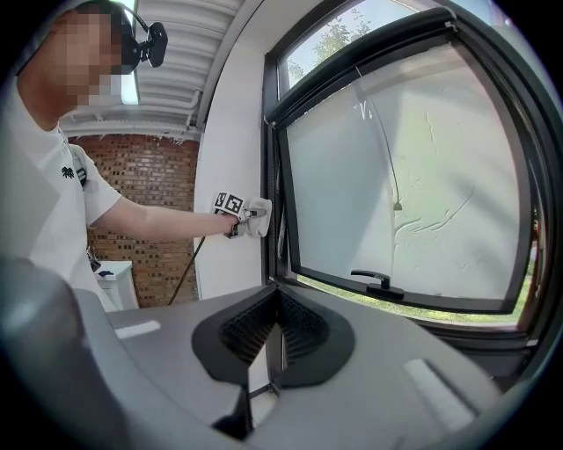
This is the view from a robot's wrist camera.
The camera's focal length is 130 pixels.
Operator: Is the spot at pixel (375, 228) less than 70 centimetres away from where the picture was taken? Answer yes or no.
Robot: Yes
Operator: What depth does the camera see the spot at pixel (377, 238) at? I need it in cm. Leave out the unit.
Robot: 35.1
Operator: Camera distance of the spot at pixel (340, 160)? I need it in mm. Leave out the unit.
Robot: 424
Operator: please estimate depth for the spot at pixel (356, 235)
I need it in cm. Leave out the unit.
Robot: 40.4
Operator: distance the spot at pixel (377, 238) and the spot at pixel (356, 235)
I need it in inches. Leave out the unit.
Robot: 2.7
